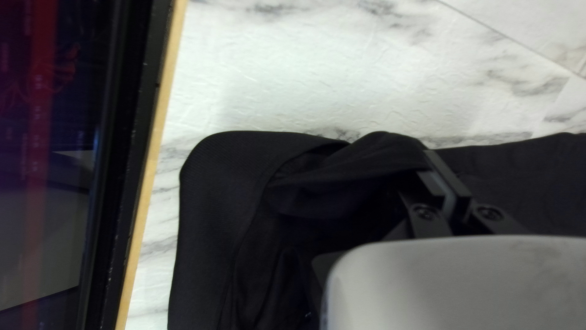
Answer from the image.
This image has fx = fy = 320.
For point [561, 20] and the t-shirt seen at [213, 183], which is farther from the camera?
point [561, 20]

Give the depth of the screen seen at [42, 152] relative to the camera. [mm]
167 mm

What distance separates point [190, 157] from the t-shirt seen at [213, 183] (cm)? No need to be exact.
2 cm

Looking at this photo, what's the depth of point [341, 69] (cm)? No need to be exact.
20 cm

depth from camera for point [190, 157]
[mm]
180 mm

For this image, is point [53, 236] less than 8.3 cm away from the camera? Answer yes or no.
no

